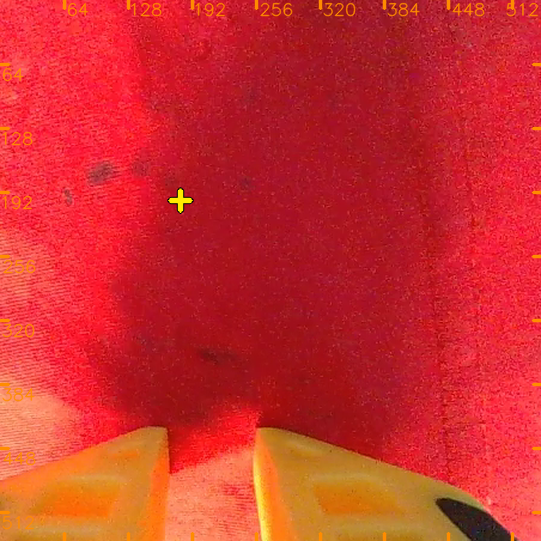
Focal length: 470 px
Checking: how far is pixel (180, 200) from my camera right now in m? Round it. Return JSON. {"value_m": 0.07}
